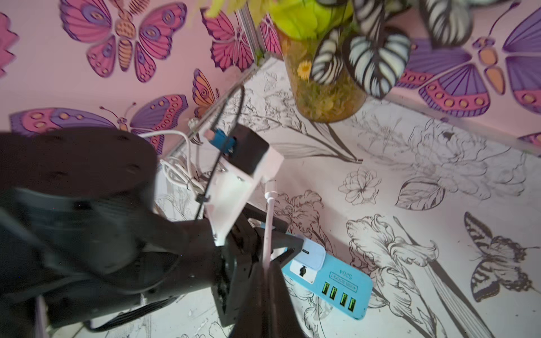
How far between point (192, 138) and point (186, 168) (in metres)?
0.081

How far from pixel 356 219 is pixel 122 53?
500 mm

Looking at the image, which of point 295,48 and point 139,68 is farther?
point 139,68

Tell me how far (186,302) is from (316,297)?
203 mm

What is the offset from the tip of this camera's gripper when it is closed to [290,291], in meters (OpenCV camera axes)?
(0.035, 0.116, 0.176)

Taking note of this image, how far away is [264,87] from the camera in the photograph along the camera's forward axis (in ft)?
1.538

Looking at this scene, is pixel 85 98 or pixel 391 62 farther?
pixel 85 98

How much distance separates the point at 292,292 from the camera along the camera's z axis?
0.270 m

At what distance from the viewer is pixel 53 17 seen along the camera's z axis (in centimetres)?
28.7

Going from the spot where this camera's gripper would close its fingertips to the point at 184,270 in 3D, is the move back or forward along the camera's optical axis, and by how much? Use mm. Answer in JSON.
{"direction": "forward", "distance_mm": 50}

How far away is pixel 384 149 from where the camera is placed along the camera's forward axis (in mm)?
322

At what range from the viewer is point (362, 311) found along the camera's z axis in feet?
0.712

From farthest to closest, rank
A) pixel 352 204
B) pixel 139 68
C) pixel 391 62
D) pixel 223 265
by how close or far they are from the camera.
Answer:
pixel 139 68 > pixel 352 204 > pixel 391 62 > pixel 223 265

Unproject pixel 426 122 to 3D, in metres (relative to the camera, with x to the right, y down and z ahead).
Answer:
(0.273, -0.069, 0.322)

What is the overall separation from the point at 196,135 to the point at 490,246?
0.524m

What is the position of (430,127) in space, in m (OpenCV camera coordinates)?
(0.276, -0.060, 0.317)

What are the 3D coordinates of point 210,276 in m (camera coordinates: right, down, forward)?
(-0.046, 0.085, 0.157)

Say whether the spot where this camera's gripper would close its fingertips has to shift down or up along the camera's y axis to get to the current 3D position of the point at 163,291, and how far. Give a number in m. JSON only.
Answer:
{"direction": "down", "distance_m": 0.036}

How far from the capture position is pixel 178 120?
0.509 meters

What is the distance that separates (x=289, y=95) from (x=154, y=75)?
0.986 ft

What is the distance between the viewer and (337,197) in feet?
1.012

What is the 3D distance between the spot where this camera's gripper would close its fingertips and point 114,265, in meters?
0.086

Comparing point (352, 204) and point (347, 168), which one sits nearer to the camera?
point (352, 204)

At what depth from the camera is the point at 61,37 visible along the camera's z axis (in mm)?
302

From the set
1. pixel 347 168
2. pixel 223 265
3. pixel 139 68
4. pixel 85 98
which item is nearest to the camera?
pixel 223 265

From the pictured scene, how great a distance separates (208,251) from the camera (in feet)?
0.513

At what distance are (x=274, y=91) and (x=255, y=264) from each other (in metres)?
0.419
